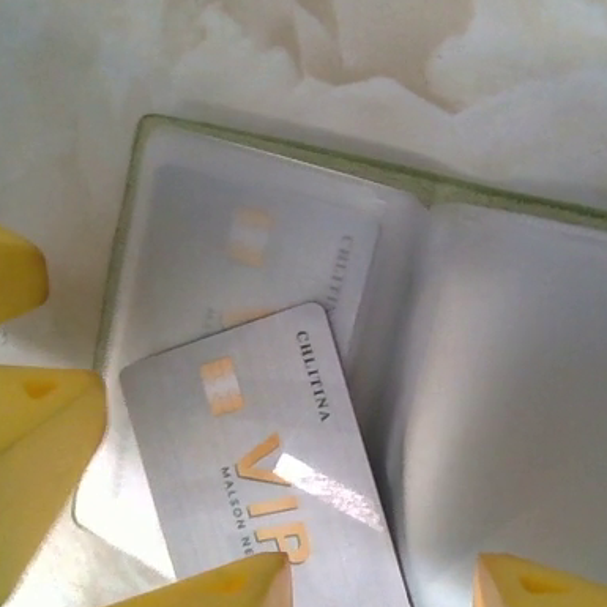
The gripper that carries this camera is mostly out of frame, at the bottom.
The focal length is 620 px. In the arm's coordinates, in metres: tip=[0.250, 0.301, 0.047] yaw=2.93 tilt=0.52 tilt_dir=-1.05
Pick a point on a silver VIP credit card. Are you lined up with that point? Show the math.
Silver VIP credit card: at (270, 470)
Going straight down, the gripper lands at: (447, 510)
Offset right in the image ≈ -0.035 m
Offset up in the image ≈ 0.009 m
Image right, in the arm's axes = (cos(yaw), sin(yaw)) = (cos(2.93), sin(2.93)) = (-0.978, 0.210)
Image up, in the arm's axes = (-sin(yaw), cos(yaw)) = (-0.210, -0.978)
Move = offset right · image right + offset up · image up = -0.035 · (-0.978, 0.210) + 0.009 · (-0.210, -0.978) = (0.032, -0.016) m
New position = tip + move = (0.250, 0.301) + (0.032, -0.016) = (0.282, 0.285) m
Distance to move = √(0.032² + (-0.016)²) = 0.036 m
Lined up (within 0.02 m)? 0.036 ≥ 0.02, so no
